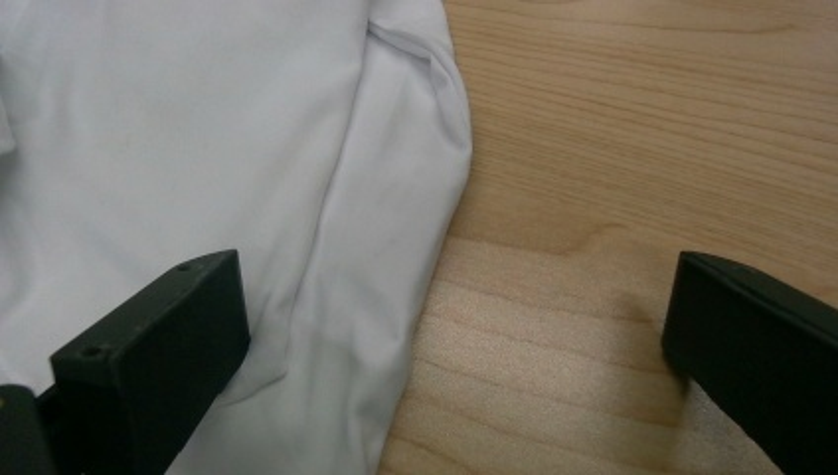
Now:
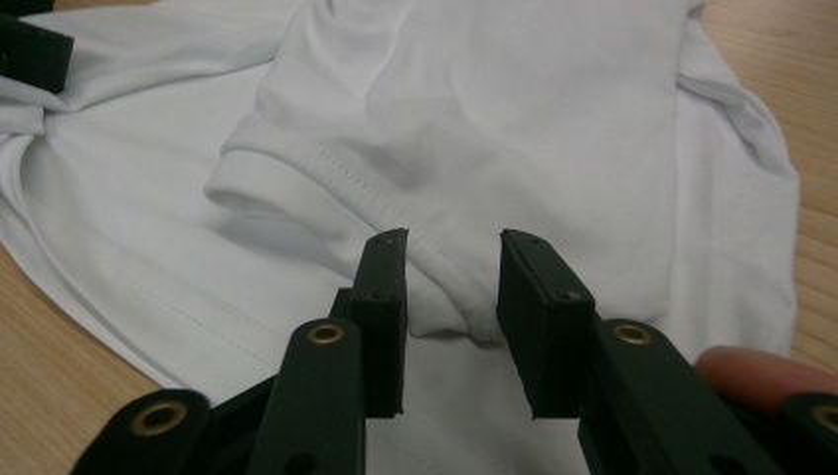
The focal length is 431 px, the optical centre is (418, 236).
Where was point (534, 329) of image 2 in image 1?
on the gripper
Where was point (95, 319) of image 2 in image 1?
out of view
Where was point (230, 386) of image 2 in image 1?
out of view
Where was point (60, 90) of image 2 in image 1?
moved
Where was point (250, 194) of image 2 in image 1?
out of view
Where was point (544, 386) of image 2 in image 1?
on the gripper
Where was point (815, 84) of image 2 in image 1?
[516, 48]
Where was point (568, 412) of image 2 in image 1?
on the gripper
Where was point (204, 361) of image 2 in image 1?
out of view
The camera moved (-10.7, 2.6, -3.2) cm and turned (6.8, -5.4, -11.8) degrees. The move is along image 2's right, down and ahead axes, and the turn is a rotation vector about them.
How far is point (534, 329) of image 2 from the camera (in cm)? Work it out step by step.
Same point in image 1: it moves with the camera, so can't triangulate
Depth: about 7.4 cm
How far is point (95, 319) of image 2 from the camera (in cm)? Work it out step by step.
Same point in image 1: out of view, so can't triangulate
Depth: about 11.6 cm
